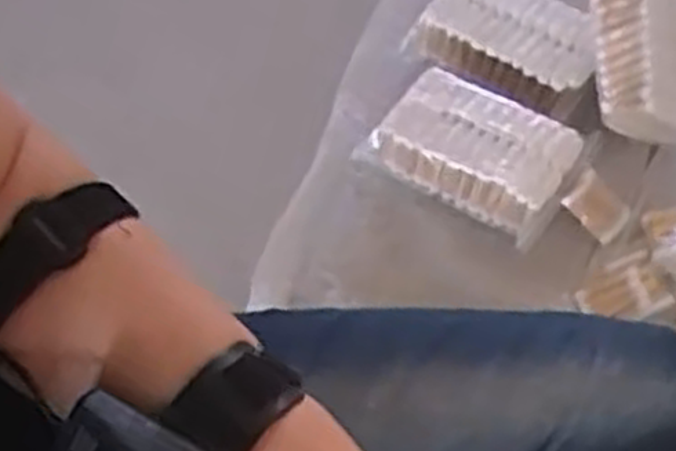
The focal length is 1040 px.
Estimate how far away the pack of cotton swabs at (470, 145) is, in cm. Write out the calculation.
Edge pixels: (387, 113), (557, 206)
Actual size ≈ 21.9 cm
Size in the image = √((557 − 387)² + (206 − 113)²) = 194 px
Distance from the camera = focal length × actual size / size in the image = 1040 × 21.9 / 194 = 117.4 cm
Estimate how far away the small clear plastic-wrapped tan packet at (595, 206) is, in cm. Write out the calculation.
Edge pixels: (574, 183), (622, 231)
Actual size ≈ 7.6 cm
Size in the image = √((622 − 574)² + (231 − 183)²) = 68 px
Distance from the camera = focal length × actual size / size in the image = 1040 × 7.6 / 68 = 116.2 cm
